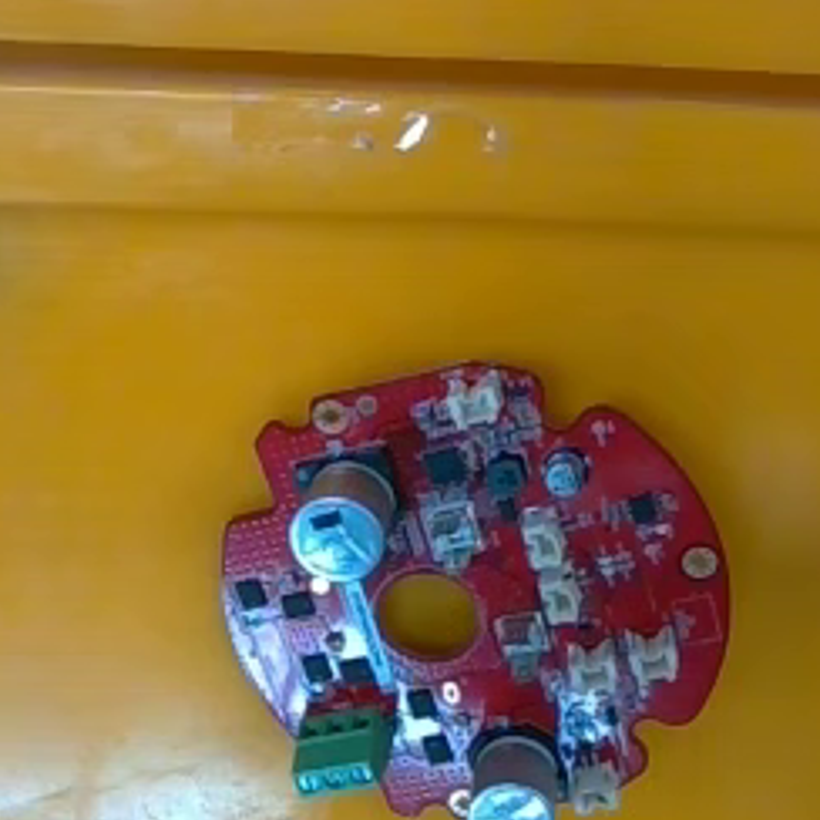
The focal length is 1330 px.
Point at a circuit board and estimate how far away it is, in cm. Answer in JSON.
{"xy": [593, 583], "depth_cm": 23.4}
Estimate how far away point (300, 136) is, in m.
0.155
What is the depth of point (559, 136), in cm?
15.6
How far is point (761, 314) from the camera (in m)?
0.233
